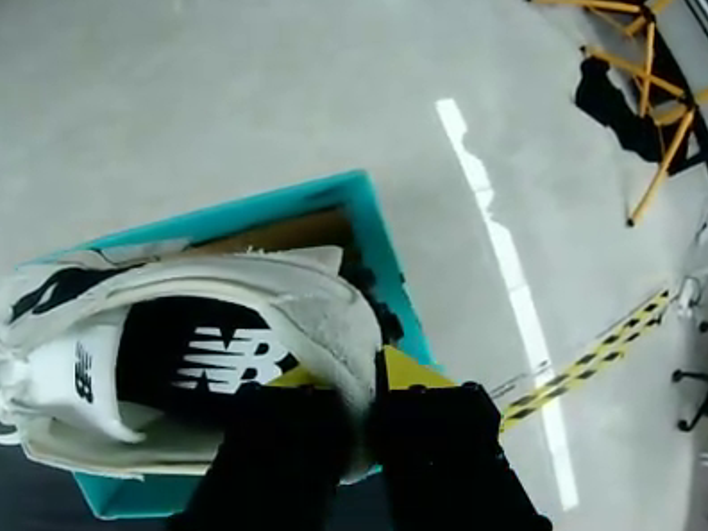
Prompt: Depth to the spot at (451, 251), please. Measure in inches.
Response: 52.4 inches

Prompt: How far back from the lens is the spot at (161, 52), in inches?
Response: 48.3 inches

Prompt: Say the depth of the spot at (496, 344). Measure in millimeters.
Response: 1331 millimeters

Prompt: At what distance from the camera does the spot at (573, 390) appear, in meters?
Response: 1.372 meters

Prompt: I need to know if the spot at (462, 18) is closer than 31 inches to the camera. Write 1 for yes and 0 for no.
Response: 0

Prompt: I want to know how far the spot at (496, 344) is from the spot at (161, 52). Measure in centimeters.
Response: 175.7 centimeters

